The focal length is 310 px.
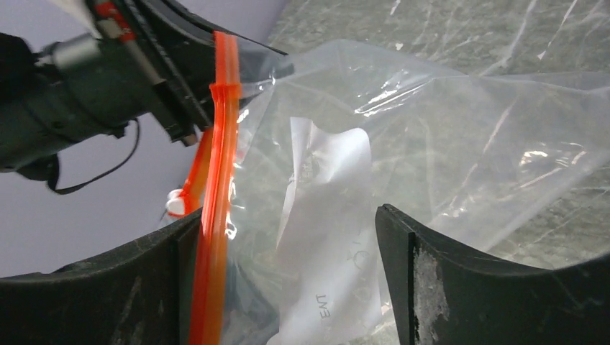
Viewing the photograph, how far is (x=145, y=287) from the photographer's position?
0.267 ft

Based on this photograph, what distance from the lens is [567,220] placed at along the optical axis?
0.950ft

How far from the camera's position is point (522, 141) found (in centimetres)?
32.8

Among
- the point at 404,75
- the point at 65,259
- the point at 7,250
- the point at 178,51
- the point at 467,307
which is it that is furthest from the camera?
the point at 65,259

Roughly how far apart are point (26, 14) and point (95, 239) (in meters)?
0.415

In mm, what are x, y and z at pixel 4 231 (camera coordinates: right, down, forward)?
(-518, 102, 523)

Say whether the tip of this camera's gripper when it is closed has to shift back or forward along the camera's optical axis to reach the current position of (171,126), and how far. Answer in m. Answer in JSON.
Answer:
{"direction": "forward", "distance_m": 0.053}

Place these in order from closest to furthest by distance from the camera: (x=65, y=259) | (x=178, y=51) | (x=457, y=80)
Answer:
(x=178, y=51)
(x=457, y=80)
(x=65, y=259)

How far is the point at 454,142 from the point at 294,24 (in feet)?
1.373

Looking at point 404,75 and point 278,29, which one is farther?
point 278,29

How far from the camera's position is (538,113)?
0.327 metres

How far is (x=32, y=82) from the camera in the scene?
0.575ft

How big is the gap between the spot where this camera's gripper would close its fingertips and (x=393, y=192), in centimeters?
27.1

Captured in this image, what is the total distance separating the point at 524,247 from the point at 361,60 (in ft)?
1.104

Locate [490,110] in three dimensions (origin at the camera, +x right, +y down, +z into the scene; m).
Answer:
(0.206, -0.070, 0.355)

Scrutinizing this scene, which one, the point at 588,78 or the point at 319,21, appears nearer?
the point at 588,78

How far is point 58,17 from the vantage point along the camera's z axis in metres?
0.460

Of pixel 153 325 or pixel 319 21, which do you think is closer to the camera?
pixel 153 325

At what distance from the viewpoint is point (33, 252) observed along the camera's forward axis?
56.5 centimetres

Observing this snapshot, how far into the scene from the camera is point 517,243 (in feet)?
1.009

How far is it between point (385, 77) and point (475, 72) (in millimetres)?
119

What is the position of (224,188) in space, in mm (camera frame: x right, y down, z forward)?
(-35, 7, 126)

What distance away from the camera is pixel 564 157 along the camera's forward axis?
0.995 feet

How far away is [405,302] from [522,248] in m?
0.268

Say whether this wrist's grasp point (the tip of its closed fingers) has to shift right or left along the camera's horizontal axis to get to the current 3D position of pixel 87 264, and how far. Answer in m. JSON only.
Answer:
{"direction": "left", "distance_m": 0.052}

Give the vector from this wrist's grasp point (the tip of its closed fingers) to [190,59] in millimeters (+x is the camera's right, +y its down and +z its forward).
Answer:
(-69, -89, 45)

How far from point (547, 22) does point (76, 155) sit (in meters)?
0.724
